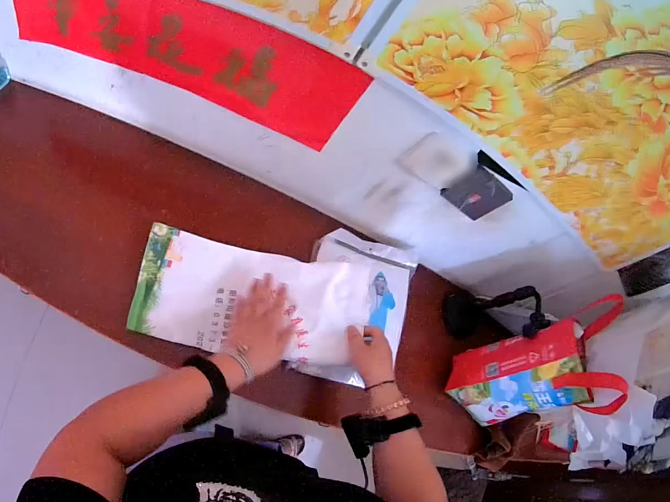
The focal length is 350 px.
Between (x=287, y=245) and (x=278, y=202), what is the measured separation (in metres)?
0.10

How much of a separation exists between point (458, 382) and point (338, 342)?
277mm

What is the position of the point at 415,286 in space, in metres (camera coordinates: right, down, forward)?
(0.180, 0.078, 0.748)

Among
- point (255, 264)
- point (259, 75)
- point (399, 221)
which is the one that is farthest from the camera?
point (399, 221)

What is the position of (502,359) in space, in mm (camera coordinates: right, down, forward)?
(315, 193, 558)

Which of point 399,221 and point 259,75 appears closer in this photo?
point 259,75

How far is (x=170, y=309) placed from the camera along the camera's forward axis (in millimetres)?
463

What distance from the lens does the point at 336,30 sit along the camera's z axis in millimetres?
324

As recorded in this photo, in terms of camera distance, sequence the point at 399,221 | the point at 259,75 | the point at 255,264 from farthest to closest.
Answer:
the point at 399,221, the point at 255,264, the point at 259,75

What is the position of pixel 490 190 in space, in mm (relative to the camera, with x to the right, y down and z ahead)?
(246, -93, 492)

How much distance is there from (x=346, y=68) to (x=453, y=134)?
167 mm

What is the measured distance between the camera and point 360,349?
0.51m

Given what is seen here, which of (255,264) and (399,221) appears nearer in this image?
(255,264)

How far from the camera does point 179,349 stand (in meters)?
0.46

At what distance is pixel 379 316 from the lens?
1.973 ft

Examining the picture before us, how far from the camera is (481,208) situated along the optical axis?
0.54m

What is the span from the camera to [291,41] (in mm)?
358

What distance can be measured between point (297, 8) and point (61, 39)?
433 mm

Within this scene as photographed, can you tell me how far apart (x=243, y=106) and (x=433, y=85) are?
27.9 cm

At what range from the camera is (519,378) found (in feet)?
1.71

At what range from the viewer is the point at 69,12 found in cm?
31.5

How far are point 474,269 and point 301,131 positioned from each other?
1.497ft
